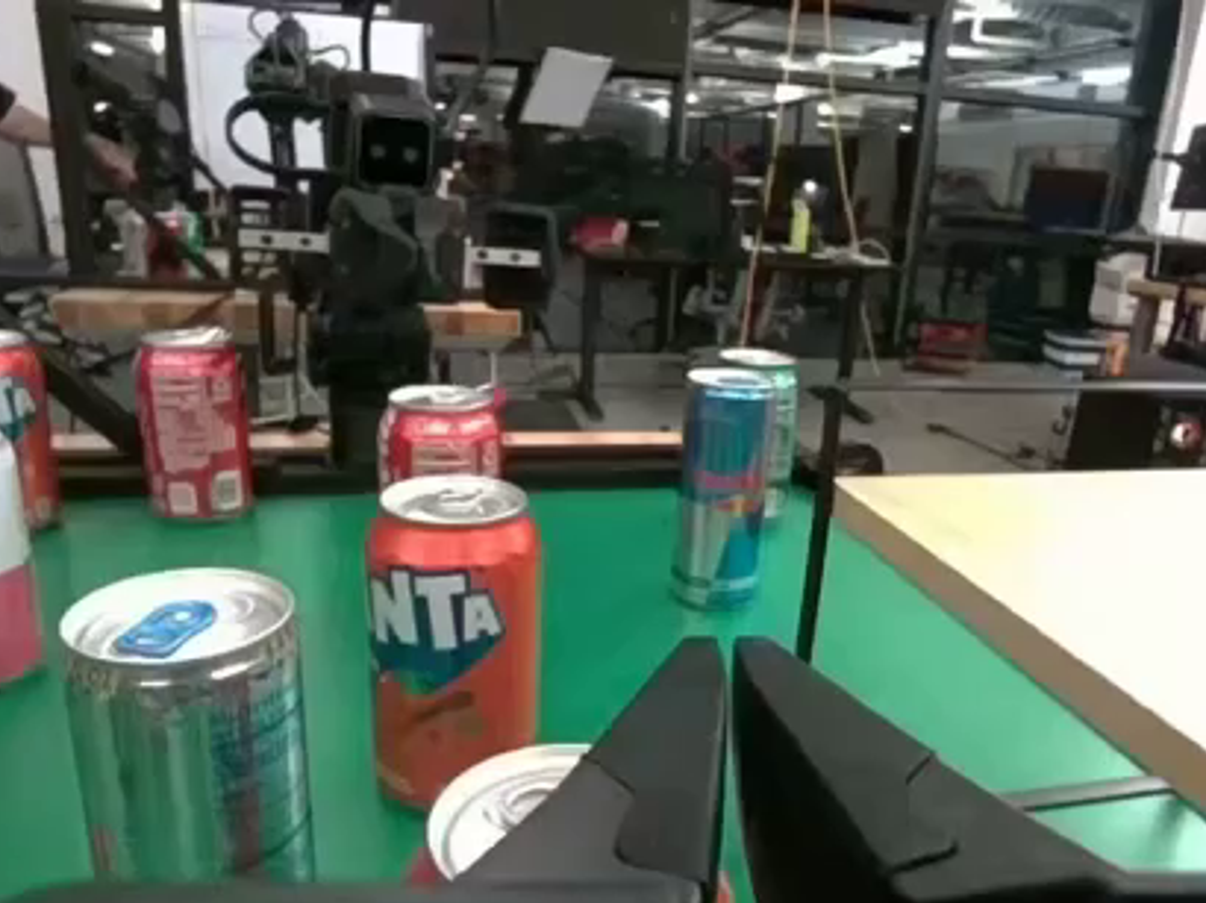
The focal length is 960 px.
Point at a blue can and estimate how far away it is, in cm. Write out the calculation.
Pixel: (733, 395)
Endpoints: (683, 485), (765, 492)
Apparent size = √((765 − 683)² + (492 − 485)²) = 82 px
Physical size ≈ 4.7 cm
Depth = focal length × physical size / apparent size = 960 × 4.7 / 82 = 55.0 cm
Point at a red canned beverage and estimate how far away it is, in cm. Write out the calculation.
Pixel: (454, 548)
Endpoints: (372, 642), (539, 642)
Apparent size = 539 − 372 = 167 px
Physical size ≈ 6.1 cm
Depth = focal length × physical size / apparent size = 960 × 6.1 / 167 = 35.1 cm
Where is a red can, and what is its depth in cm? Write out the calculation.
Pixel: (192, 383)
Endpoints: (181, 329), (207, 519)
Apparent size = √((207 − 181)² + (519 − 329)²) = 192 px
Physical size ≈ 12.5 cm
Depth = focal length × physical size / apparent size = 960 × 12.5 / 192 = 62.5 cm
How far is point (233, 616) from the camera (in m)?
0.239
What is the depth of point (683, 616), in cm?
54.4
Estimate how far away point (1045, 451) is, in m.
3.631
